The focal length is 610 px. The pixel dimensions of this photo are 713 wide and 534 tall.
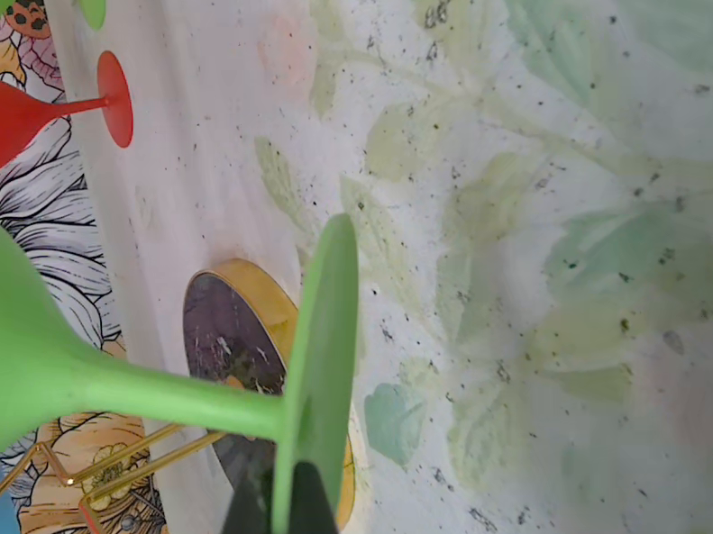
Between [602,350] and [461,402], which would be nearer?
[602,350]

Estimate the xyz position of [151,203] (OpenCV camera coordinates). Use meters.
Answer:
(-0.163, -0.048, 0.462)

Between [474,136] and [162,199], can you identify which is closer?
[474,136]

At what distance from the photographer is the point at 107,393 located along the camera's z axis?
0.100m

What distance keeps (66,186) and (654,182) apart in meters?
0.618

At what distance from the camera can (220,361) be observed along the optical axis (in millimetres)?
372

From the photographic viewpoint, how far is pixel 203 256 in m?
0.405

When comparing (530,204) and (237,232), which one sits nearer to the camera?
(530,204)

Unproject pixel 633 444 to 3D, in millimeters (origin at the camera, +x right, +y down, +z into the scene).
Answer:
(76, 44, 194)

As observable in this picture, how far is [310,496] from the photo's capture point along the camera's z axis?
91 mm

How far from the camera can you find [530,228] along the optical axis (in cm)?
19.5

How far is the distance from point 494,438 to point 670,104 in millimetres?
128

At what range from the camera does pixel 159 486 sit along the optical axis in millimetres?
672

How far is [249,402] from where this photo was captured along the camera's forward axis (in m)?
0.104

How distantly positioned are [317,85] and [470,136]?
3.23 inches

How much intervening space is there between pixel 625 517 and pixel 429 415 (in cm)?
7.8

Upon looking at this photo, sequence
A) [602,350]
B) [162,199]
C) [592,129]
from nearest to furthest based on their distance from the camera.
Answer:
[592,129]
[602,350]
[162,199]

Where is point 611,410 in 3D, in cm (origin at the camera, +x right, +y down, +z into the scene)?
(7.1, 3.6, 19.5)

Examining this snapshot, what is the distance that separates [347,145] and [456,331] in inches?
3.15

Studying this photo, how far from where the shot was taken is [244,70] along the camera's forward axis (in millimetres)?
295

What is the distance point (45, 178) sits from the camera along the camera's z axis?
61.9 cm

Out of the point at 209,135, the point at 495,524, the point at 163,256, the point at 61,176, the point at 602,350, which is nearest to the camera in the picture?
the point at 602,350
